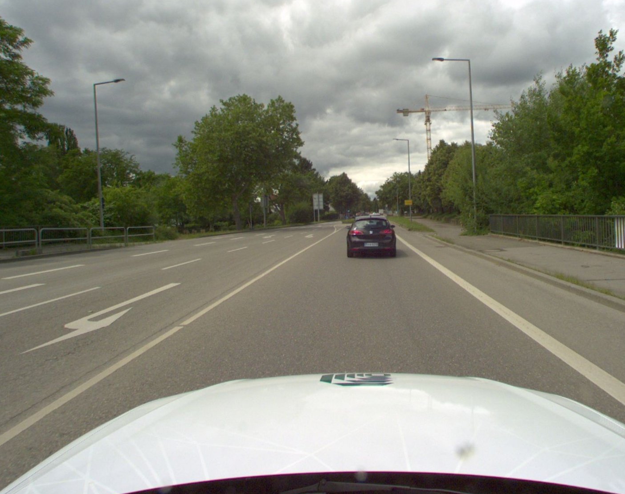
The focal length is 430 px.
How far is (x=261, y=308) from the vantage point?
291 inches

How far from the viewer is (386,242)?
1404 cm

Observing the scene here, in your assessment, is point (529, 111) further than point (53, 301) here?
Yes

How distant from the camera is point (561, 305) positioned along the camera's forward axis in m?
6.60

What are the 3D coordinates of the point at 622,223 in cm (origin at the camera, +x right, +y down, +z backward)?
(814, -59, -1060)

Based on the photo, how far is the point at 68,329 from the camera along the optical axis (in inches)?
255

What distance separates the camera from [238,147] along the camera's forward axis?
1659 inches

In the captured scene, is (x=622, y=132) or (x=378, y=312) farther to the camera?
(x=622, y=132)

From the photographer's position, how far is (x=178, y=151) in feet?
150

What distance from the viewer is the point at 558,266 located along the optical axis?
384 inches

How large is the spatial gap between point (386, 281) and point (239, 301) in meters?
3.37

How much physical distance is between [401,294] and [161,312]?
4.22 m

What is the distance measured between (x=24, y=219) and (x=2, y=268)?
32.4 feet

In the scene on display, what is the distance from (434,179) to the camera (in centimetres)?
6042

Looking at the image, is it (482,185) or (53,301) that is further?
(482,185)

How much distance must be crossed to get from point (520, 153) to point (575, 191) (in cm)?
502

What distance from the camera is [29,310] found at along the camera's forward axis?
25.8 feet

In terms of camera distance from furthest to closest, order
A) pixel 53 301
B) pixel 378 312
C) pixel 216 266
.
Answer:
pixel 216 266 → pixel 53 301 → pixel 378 312

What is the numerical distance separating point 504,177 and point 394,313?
2039cm

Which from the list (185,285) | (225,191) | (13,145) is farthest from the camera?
(225,191)

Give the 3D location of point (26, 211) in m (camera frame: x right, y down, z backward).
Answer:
(-16.06, -2.13, -26.10)

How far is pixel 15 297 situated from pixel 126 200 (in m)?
26.3

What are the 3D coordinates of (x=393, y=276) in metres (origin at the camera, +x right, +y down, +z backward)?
(2.04, 0.70, -10.56)
